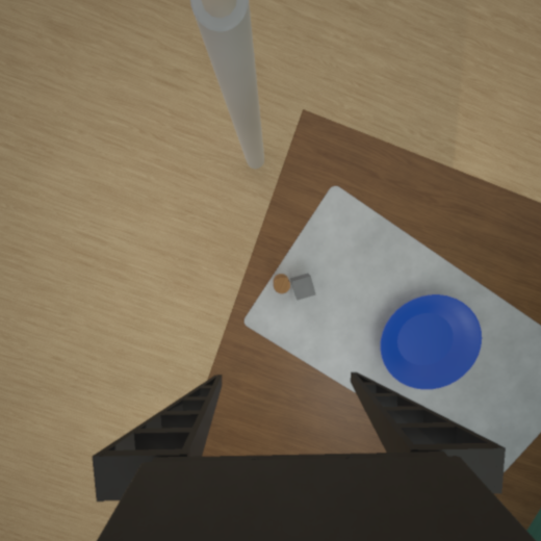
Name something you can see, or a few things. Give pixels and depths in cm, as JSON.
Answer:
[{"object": "cylinder", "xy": [281, 283], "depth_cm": 44.7}, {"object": "block", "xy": [303, 286], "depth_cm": 45.3}, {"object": "plate", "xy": [431, 341], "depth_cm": 50.0}]

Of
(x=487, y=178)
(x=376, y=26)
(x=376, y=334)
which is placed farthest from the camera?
(x=487, y=178)

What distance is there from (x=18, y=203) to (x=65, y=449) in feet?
4.69

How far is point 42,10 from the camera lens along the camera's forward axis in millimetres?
1205

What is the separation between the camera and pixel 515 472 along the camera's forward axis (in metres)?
0.55

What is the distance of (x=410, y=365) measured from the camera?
1.655 ft

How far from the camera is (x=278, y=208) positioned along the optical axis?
18.52 inches

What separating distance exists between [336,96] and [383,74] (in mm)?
235

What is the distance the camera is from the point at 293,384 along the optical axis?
520mm

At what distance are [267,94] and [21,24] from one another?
117.7 centimetres

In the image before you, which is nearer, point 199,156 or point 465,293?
point 465,293

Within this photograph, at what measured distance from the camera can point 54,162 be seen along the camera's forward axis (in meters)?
1.30

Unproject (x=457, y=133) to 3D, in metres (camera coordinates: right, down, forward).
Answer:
(0.901, -0.661, 1.276)

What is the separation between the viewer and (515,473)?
548 millimetres

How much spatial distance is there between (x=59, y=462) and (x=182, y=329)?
1.15 m

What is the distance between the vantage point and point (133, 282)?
138.7 centimetres

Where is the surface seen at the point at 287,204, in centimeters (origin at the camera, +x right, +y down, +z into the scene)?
(3.0, -11.8, 46.9)
